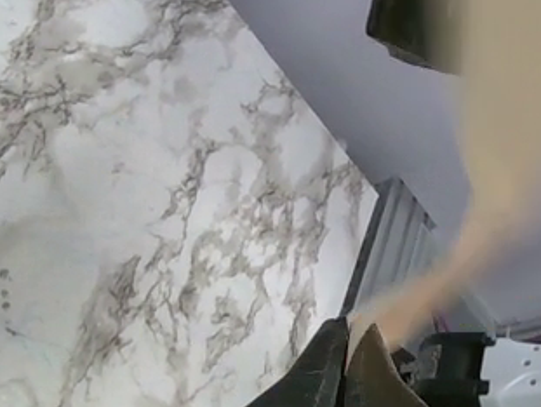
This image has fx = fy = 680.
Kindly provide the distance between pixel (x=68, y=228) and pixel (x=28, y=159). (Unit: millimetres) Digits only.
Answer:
52
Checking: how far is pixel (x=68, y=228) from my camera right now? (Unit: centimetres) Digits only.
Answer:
49
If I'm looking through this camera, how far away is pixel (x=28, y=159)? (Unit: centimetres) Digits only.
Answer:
48
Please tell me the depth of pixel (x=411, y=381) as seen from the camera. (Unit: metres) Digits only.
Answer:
0.56
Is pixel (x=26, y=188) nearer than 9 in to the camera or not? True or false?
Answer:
False.
